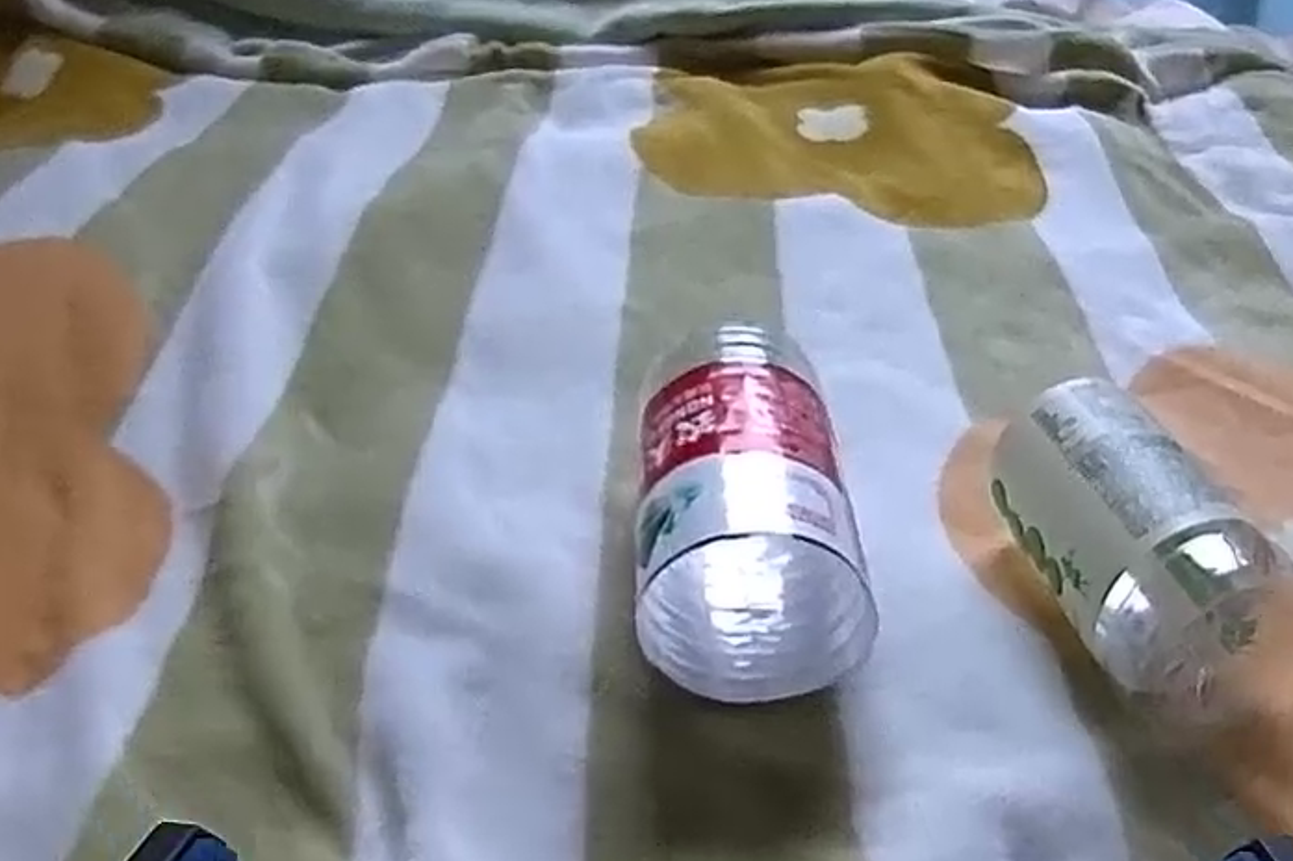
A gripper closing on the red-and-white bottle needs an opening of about 2.3 in.
